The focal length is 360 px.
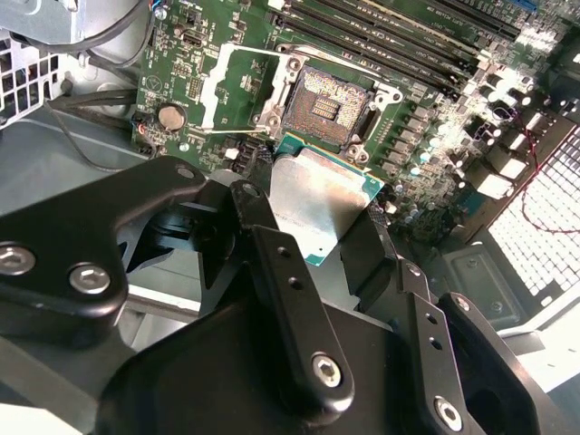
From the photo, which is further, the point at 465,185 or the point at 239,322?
the point at 465,185

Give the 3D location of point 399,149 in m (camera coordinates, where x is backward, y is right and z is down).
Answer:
(-0.299, 0.092, -0.055)

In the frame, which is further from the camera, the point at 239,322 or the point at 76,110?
the point at 76,110

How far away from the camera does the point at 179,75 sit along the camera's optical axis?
0.892 feet

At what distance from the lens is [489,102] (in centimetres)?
27.7

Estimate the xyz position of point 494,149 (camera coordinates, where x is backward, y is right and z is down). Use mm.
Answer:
(-292, 169, -54)

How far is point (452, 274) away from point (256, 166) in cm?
22.1

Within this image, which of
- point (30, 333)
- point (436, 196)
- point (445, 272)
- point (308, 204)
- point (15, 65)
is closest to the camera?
point (30, 333)

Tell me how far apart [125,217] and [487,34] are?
10.75 inches

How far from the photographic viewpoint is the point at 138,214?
8.5cm

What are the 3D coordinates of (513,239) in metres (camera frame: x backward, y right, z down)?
(-0.274, 0.173, 0.019)

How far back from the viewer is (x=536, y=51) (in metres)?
0.254

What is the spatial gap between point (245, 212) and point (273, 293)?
0.115 ft

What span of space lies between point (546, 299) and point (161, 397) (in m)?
0.260

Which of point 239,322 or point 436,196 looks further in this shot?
point 436,196

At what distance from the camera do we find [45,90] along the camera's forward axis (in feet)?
0.882

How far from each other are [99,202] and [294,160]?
0.072 metres

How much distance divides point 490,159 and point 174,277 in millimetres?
272

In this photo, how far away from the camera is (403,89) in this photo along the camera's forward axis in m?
0.272

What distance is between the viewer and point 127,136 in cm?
31.4

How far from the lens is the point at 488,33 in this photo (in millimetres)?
247

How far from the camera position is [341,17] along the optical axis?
9.57 inches

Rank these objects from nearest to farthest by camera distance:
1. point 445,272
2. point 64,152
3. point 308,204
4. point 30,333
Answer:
point 30,333 → point 308,204 → point 64,152 → point 445,272
